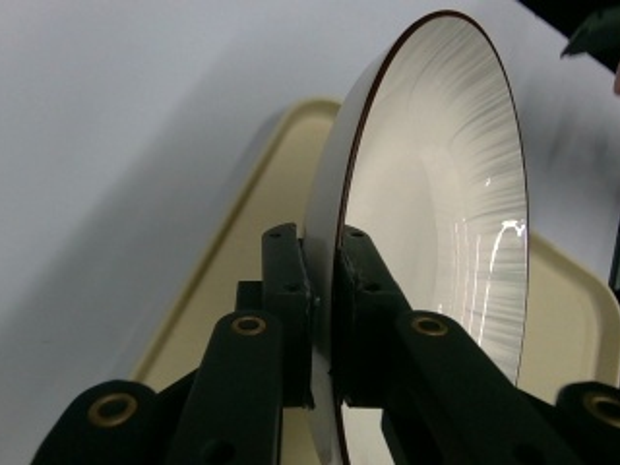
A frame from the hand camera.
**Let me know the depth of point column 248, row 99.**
0.252 meters.

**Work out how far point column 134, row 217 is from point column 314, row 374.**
0.155 meters.

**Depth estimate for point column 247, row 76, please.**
0.256 meters.

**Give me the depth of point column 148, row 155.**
0.219 meters.

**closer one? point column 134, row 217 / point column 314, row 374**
Point column 314, row 374.

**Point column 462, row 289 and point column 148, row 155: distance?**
0.178 meters.

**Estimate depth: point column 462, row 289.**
0.219 meters.

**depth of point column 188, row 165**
0.226 meters.

